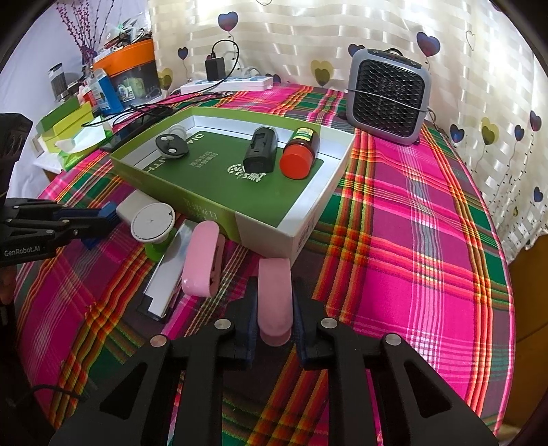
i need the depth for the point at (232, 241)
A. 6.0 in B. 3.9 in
A
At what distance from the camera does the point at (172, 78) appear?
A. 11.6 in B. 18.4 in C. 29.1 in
B
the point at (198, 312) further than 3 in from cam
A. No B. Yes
B
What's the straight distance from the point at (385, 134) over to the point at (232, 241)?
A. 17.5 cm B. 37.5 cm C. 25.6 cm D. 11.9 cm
C
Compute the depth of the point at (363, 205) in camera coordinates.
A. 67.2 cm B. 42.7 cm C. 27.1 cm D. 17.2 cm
D
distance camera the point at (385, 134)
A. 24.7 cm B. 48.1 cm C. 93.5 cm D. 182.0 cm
A
